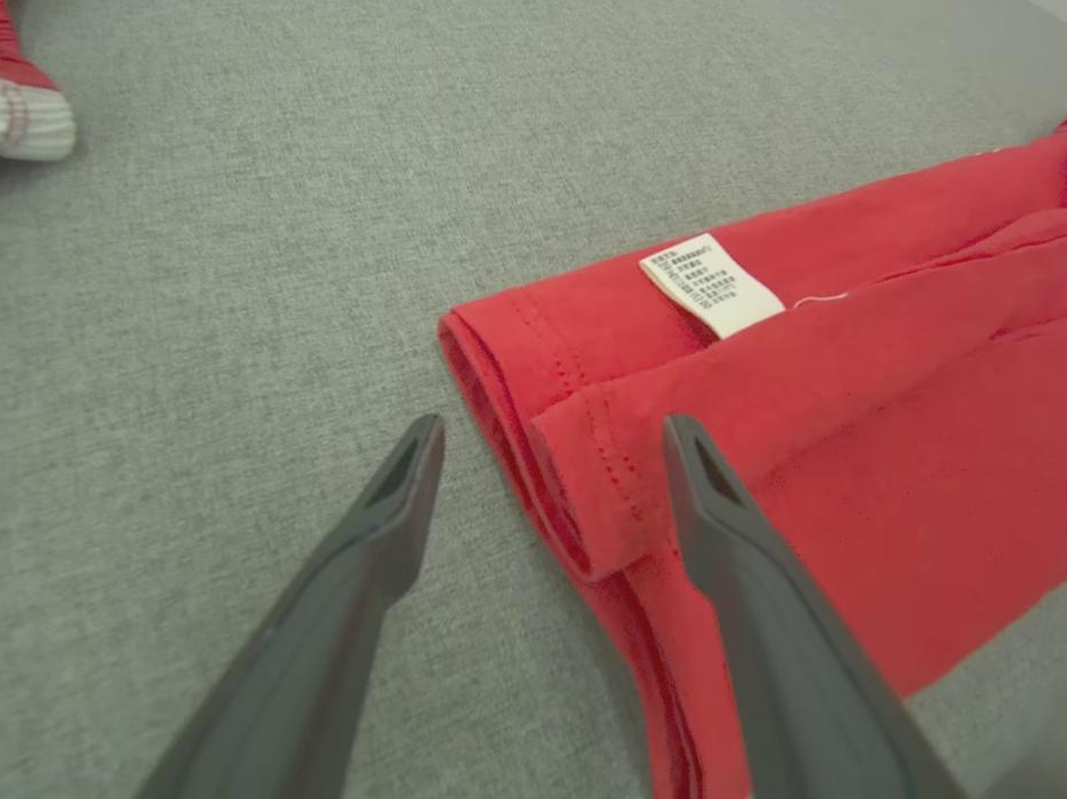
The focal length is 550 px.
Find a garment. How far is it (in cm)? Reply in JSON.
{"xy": [990, 391], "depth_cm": 16.2}
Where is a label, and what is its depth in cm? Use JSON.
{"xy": [692, 268], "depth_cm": 13.9}
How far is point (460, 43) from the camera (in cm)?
19.2
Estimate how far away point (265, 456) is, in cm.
11.2
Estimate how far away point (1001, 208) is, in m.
0.195
